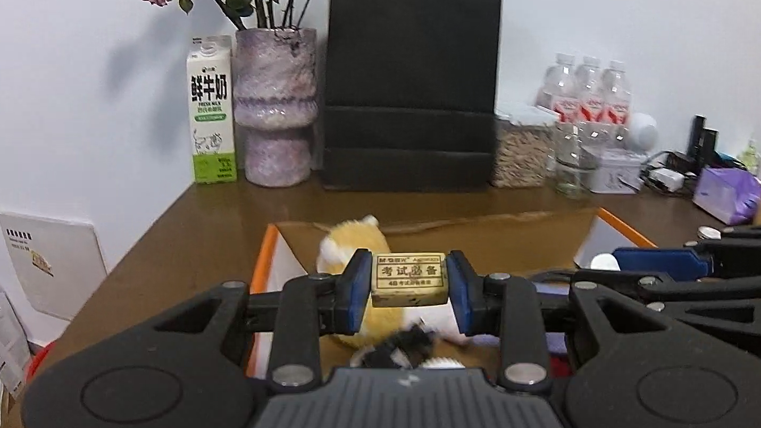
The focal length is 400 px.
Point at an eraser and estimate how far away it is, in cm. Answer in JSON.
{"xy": [410, 279], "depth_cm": 13.2}
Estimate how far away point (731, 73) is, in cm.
74.4
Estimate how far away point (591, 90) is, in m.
0.692
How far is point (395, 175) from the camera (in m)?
0.604
